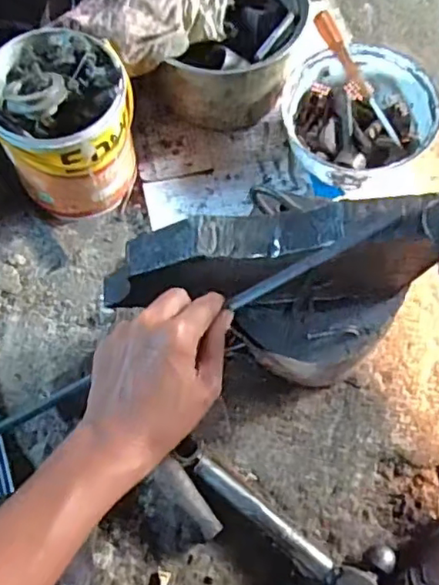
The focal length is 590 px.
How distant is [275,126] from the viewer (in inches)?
36.80

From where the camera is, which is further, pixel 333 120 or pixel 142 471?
pixel 333 120

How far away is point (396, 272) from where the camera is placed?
0.60 m

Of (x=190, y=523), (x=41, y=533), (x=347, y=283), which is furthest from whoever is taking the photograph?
(x=190, y=523)

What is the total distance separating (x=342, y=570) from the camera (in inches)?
25.68

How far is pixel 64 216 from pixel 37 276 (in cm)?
10.0

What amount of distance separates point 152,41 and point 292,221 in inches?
17.52

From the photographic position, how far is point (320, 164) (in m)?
0.84

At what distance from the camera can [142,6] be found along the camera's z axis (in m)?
0.77

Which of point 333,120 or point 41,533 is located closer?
point 41,533

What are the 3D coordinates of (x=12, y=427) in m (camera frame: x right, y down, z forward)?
(-0.263, 0.172, 0.735)

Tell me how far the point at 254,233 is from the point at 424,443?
428 mm

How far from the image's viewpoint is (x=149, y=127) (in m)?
0.95

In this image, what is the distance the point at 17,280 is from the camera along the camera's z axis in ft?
2.70

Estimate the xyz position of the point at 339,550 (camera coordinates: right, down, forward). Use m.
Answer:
(0.141, 0.305, 0.698)

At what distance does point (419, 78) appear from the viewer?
2.848ft

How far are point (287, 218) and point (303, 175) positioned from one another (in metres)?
0.45

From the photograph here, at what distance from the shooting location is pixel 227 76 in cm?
80.6

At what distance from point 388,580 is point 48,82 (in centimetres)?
69.1

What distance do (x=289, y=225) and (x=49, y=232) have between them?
0.48 meters

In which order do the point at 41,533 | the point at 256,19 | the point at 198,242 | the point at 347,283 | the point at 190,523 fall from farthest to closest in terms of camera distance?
the point at 256,19 > the point at 190,523 > the point at 347,283 > the point at 198,242 > the point at 41,533

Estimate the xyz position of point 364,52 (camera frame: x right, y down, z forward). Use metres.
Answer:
(0.215, -0.356, 0.894)

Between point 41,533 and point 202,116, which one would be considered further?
point 202,116
